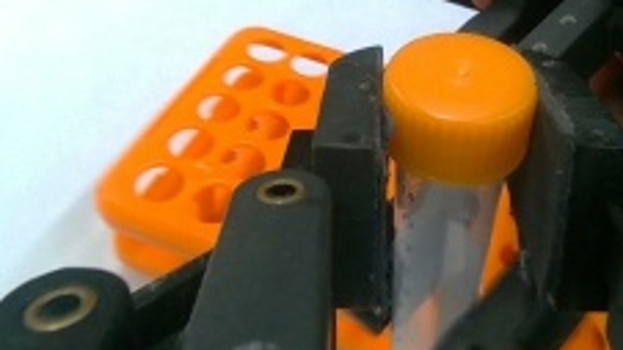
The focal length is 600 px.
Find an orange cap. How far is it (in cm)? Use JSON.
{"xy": [458, 78], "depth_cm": 9.4}
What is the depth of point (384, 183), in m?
0.081
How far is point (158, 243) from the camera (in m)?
0.214
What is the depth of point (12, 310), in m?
0.057
